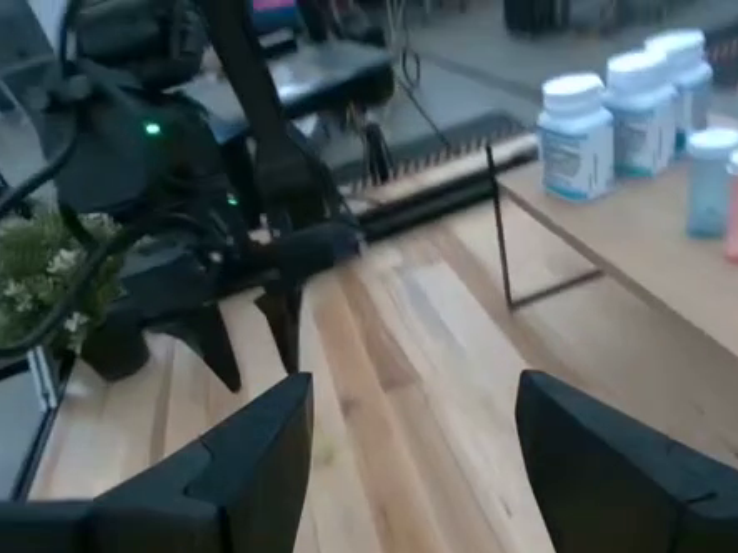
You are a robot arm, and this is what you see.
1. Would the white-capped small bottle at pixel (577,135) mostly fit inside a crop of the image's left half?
no
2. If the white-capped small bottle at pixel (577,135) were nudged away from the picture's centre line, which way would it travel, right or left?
right
